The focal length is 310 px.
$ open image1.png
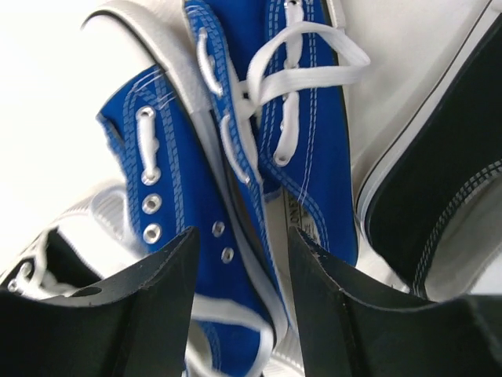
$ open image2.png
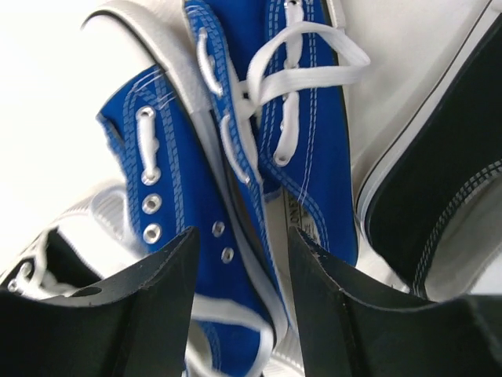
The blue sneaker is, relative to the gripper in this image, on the left.
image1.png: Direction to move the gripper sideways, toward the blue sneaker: left.
